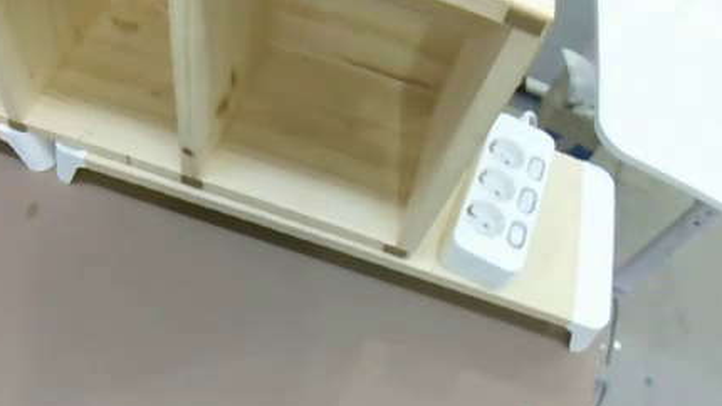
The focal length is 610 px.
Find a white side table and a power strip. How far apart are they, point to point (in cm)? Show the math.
White side table: pixel (695, 69), depth ~ 86.8 cm
Power strip: pixel (504, 195), depth ~ 54.1 cm
Offset in the image plane ~ 54.0 cm
Depth offset = 86.8 - 54.1 = 32.7 cm
Total distance = sqrt(offset in the image plane**2 + depth offset**2) = sqrt(54.0**2 + 32.7**2) = 63.1 cm
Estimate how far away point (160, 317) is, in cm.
53.3
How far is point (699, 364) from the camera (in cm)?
166.2
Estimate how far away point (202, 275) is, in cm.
55.6
